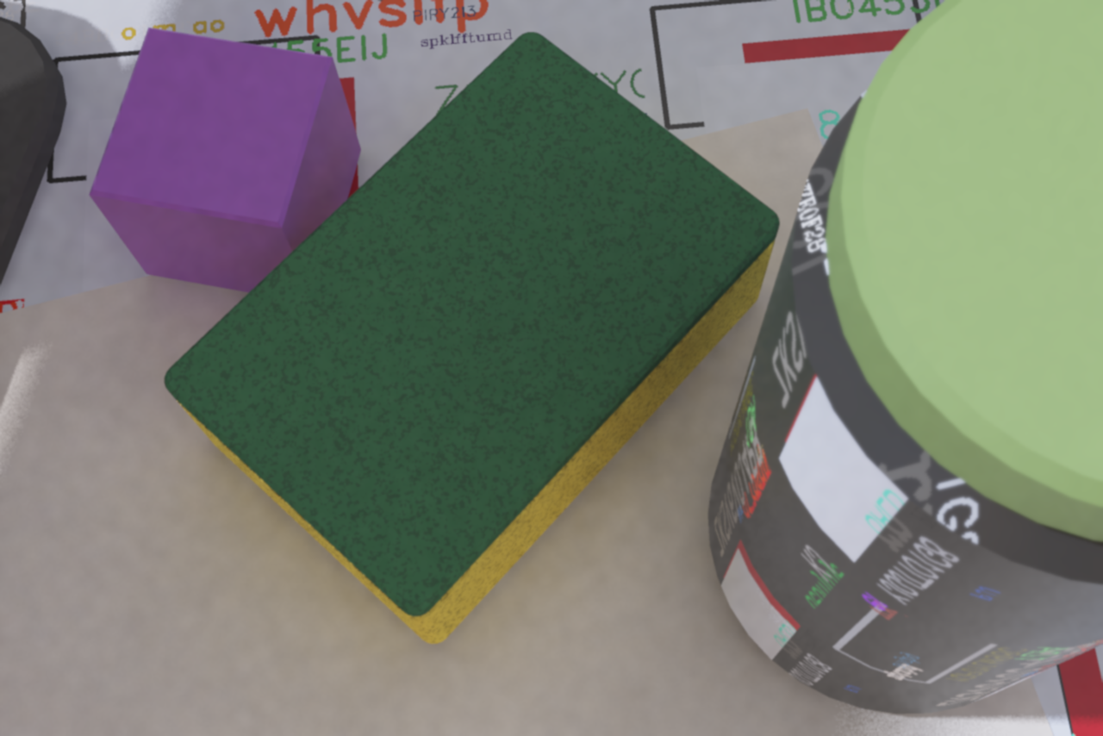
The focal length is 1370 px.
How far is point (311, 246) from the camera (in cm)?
28.1
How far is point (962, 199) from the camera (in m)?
0.15
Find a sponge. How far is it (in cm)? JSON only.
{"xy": [478, 330], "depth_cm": 27.4}
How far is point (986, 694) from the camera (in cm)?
25.8
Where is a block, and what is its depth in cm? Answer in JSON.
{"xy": [224, 157], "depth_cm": 28.6}
